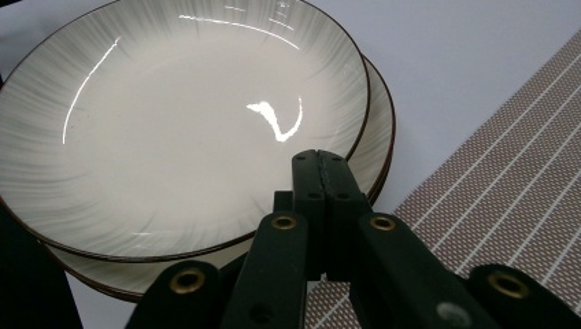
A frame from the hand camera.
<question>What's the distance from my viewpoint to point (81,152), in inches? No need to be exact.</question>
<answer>Approximately 7 in.</answer>
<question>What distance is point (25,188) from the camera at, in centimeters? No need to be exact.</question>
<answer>15 cm.</answer>
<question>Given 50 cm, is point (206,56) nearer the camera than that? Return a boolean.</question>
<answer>True</answer>
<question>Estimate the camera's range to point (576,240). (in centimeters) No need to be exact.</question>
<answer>Point (576,240) sits about 13 cm away.</answer>
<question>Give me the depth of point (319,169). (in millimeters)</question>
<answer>Somewhere near 95 mm.</answer>
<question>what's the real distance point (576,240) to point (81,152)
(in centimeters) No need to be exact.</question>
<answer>I'd say 26 cm.</answer>
